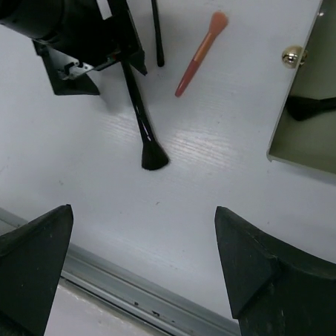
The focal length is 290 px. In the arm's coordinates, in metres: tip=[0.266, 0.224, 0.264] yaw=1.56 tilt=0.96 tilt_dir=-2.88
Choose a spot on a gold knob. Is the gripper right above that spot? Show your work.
Gold knob: pixel (292, 56)
Going straight down, the gripper lands at: (218, 197)
Gap right in the image ≈ 0.086 m
Gap up in the image ≈ 0.147 m
Image right, in the arm's axes = (cos(yaw), sin(yaw)) = (cos(1.56), sin(1.56)) = (0.011, 1.000)
Image up, in the arm's axes = (-sin(yaw), cos(yaw)) = (-1.000, 0.011)
Move = gap right × image right + gap up × image up = 0.086 × (0.011, 1.000) + 0.147 × (-1.000, 0.011) = (-0.146, 0.088) m
Target = tip + move = (0.266, 0.224) + (-0.146, 0.088) = (0.120, 0.312) m
Length of the move = √((-0.146)² + 0.088²) = 0.170 m
Lined up (within 0.02 m)? 0.170 ≥ 0.02, so no
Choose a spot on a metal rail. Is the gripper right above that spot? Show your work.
Metal rail: pixel (131, 286)
Going straight down, the gripper lands at: (218, 197)
Gap right in the image ≈ -0.129 m
Gap up in the image ≈ -0.132 m
Image right, in the arm's axes = (cos(yaw), sin(yaw)) = (cos(1.56), sin(1.56)) = (0.011, 1.000)
Image up, in the arm's axes = (-sin(yaw), cos(yaw)) = (-1.000, 0.011)
Move = gap right × image right + gap up × image up = -0.129 × (0.011, 1.000) + (-0.132) × (-1.000, 0.011) = (0.131, -0.130) m
Target = tip + move = (0.266, 0.224) + (0.131, -0.130) = (0.397, 0.094) m
Length of the move = √(0.131² + (-0.130)²) = 0.185 m
Lined up (within 0.02 m)? 0.185 ≥ 0.02, so no
